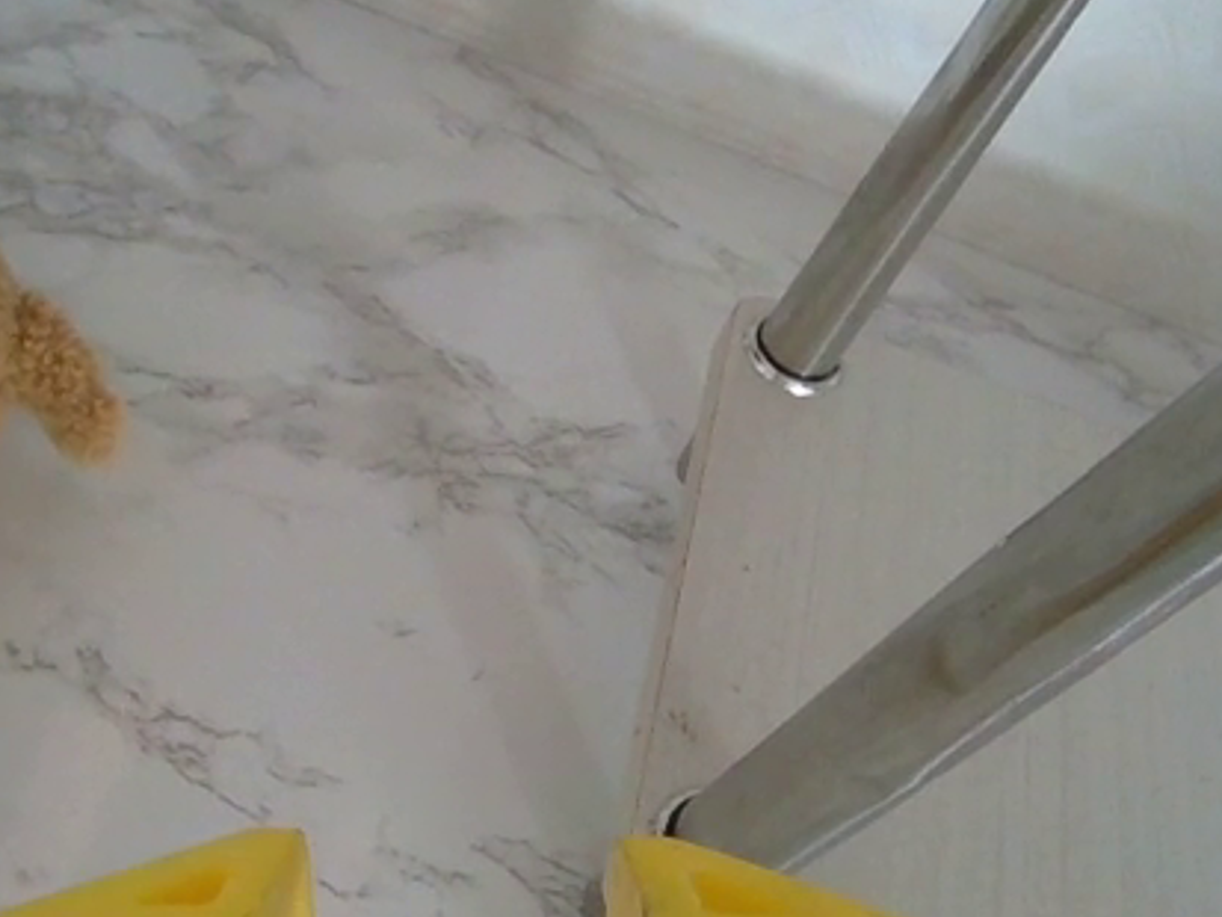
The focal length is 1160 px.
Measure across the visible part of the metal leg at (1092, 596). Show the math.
True size ≈ 1.9 cm
Edge pixels: (1032, 519), (1128, 643)
Size in pixels = sqrt((1128 - 1032)^2 + (643 - 519)^2) = 157 px
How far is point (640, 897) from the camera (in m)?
0.082
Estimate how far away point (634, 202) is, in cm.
47.0
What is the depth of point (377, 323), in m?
0.406
